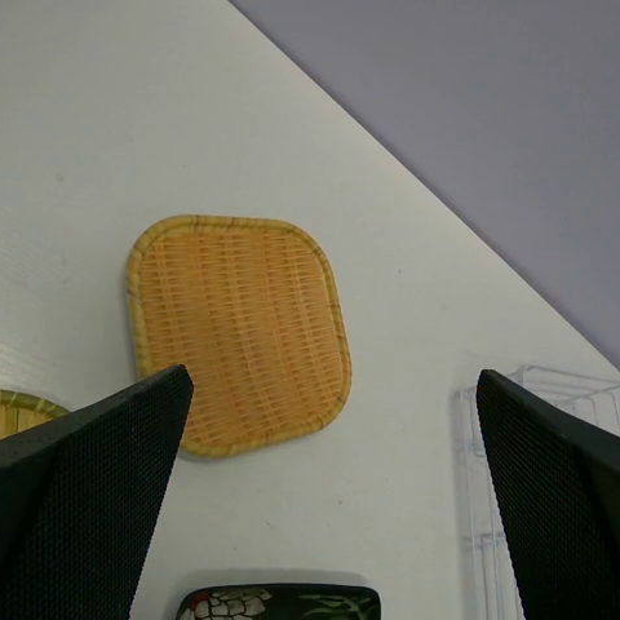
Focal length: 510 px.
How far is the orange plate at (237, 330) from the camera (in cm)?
43.0
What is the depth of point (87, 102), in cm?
40.6
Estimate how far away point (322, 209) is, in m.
0.544
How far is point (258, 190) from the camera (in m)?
0.495
